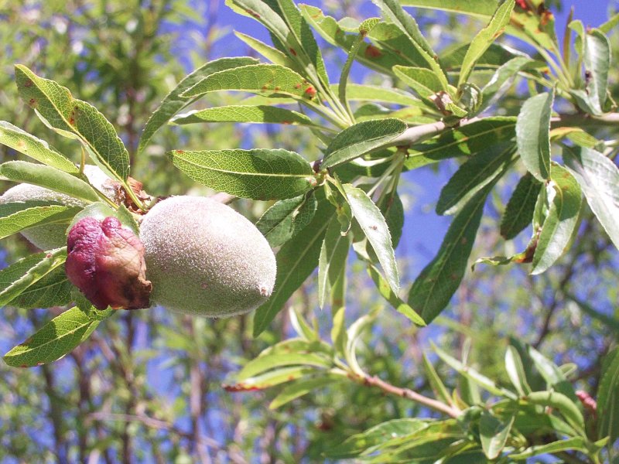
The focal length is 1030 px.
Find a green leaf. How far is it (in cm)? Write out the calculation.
Pixel: (245, 116)
Endpoints: (174, 117), (318, 125)
Size in pixels = sqrt((318 - 174)**2 + (125 - 117)**2) = 144 px
Real size ~ 3.9 cm
Depth = focal length * real size / size in pixels = 1030 * 3.9 / 144 = 27.9 cm
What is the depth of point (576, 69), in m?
0.34
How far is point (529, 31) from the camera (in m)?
0.34
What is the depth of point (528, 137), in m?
0.29
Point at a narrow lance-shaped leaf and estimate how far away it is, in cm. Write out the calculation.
Pixel: (248, 172)
Endpoints: (172, 162), (315, 179)
Size in pixels = sqrt((315 - 172)**2 + (179 - 162)**2) = 144 px
Real size ~ 3.6 cm
Depth = focal length * real size / size in pixels = 1030 * 3.6 / 144 = 25.8 cm
